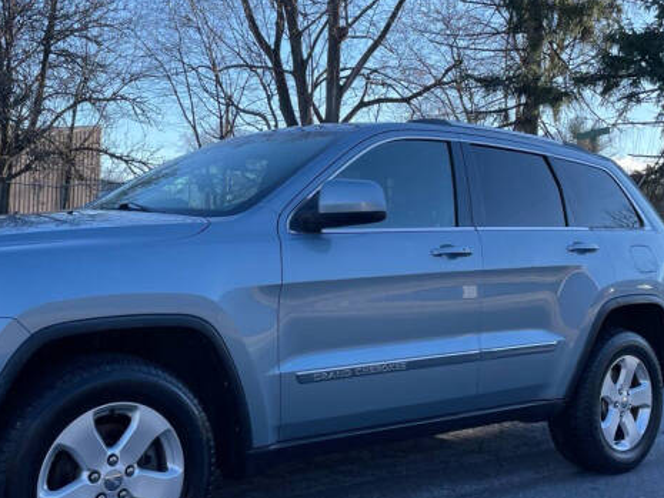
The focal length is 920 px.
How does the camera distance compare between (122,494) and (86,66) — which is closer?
(122,494)

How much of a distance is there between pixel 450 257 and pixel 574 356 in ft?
3.78

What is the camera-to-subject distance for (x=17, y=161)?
42.6 feet

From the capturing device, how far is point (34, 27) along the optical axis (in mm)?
12696

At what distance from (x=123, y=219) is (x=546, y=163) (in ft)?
8.58

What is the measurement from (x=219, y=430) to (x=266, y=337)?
46 centimetres

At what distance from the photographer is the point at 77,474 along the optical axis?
10.9 ft

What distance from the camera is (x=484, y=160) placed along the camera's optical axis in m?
4.95

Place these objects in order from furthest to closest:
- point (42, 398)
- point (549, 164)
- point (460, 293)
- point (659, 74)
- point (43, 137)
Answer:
point (659, 74) → point (43, 137) → point (549, 164) → point (460, 293) → point (42, 398)

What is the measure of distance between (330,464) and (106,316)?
2.47 m

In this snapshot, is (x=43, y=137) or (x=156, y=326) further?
(x=43, y=137)

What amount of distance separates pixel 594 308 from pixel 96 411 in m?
3.03

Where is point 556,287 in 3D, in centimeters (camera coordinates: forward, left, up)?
(501, -120, -21)

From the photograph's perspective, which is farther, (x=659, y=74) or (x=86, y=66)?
(x=659, y=74)

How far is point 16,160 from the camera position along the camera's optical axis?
12727mm

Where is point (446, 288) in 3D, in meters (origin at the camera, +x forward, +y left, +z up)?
(4.42, -0.54, -0.19)

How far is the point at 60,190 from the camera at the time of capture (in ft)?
59.9

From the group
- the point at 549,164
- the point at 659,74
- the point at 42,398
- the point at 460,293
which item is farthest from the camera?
the point at 659,74

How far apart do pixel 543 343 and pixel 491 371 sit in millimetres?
426

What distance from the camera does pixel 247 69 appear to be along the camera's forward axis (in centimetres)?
2400

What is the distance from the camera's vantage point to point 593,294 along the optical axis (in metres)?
5.22

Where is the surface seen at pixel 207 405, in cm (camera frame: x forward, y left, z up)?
(384, 52, -66)

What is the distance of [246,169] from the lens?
4453 mm
